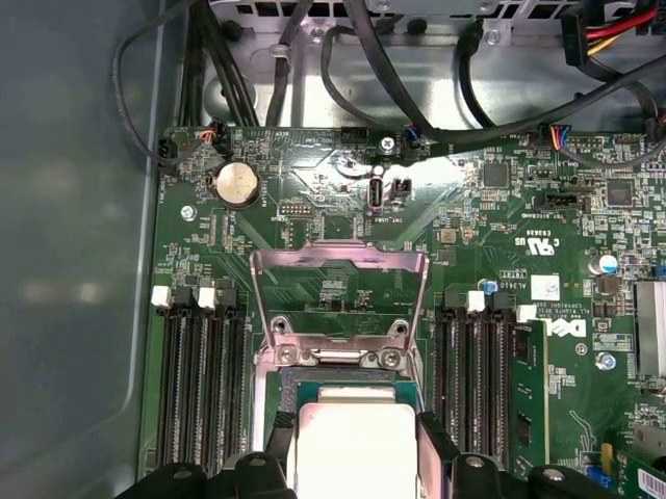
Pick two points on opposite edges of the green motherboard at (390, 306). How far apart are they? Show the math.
Actual span ≈ 21.7 cm
Edge pixels: (154, 295), (636, 319)
Span in the image = √((636 - 154)² + (319 - 295)²) = 483 px
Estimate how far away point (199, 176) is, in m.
0.200
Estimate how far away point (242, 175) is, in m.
0.193
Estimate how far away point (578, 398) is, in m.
0.184
